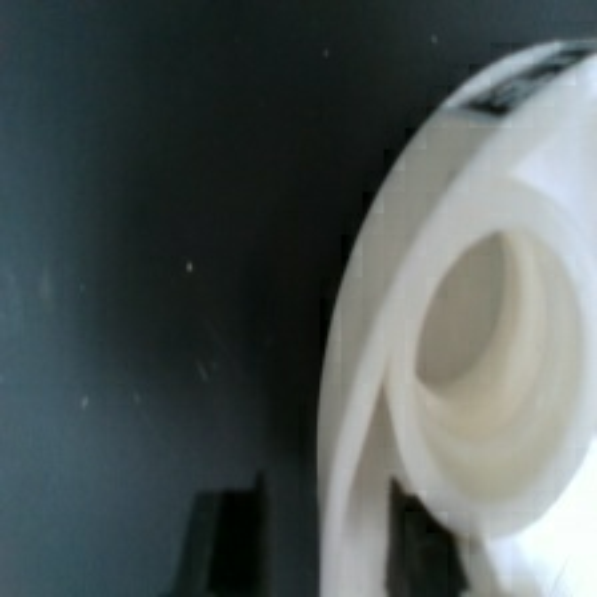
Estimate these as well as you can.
[INFO] the surface at (x=185, y=363) camera distance: 10 centimeters
[INFO] distance from the surface at (x=145, y=345) to the surface at (x=185, y=363): 1 centimeter
[INFO] the surface at (x=150, y=35) camera range: 8 centimeters
[INFO] dist the surface at (x=483, y=411) to the surface at (x=150, y=35): 8 centimeters
[INFO] depth of the surface at (x=145, y=345): 9 centimeters
[INFO] depth at the surface at (x=163, y=475): 10 centimeters
